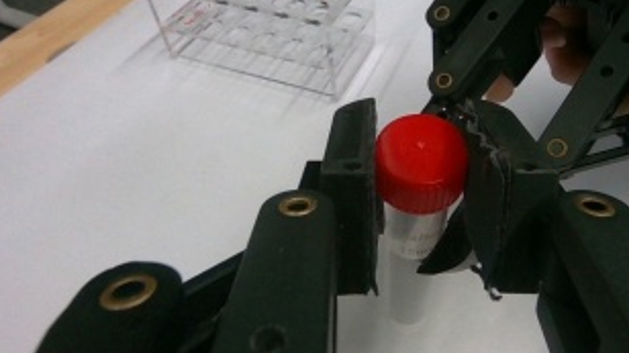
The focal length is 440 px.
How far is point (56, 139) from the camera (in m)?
0.309
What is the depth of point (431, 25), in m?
0.145
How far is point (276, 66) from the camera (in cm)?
36.0
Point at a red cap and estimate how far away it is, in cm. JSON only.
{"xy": [419, 160], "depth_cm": 8.6}
